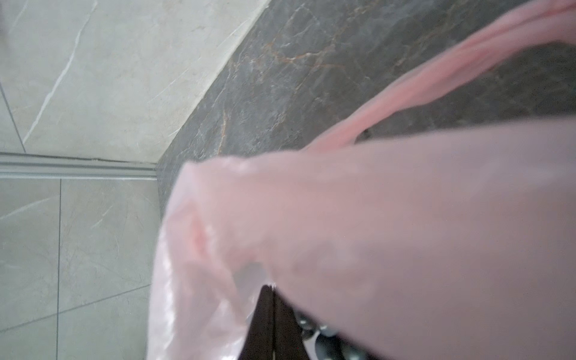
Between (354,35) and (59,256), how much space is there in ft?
2.08

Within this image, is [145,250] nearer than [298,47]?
No

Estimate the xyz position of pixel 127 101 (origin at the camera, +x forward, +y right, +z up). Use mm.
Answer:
(343, -252, 125)

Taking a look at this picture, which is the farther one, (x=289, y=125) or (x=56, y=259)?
(x=56, y=259)

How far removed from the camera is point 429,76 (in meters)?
0.12

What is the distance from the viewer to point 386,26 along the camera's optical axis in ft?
0.45

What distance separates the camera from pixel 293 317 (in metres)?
0.07

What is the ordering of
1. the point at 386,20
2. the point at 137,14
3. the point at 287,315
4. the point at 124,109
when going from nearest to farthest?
the point at 287,315 < the point at 386,20 < the point at 137,14 < the point at 124,109

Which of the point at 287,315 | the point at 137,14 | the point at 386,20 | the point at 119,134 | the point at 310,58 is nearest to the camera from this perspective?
the point at 287,315

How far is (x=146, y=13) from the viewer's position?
231mm

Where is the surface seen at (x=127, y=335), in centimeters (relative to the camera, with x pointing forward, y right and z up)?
(45.5, -33.4, -32.9)

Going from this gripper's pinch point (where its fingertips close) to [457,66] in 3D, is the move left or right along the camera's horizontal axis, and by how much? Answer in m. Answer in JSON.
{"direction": "right", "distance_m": 0.102}

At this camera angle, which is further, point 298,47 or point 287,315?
point 298,47

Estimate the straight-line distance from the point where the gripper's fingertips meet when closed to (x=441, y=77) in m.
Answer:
0.14

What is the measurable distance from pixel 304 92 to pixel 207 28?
0.571 ft

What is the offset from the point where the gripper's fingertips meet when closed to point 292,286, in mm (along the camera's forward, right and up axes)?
(31, 12, -11)

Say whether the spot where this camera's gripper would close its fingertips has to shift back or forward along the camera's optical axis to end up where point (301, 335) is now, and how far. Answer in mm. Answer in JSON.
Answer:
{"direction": "back", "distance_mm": 30}

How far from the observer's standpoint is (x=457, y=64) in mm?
111

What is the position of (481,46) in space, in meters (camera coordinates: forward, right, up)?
(0.105, 0.107, 0.065)

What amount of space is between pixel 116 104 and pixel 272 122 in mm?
306

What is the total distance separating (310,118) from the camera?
181 mm

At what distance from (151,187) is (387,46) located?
0.63 metres

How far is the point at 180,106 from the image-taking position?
0.38 m

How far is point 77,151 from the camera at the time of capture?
0.44 meters

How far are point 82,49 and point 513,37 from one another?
398mm

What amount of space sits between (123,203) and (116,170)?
0.08 metres

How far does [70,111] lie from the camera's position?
1.109 feet
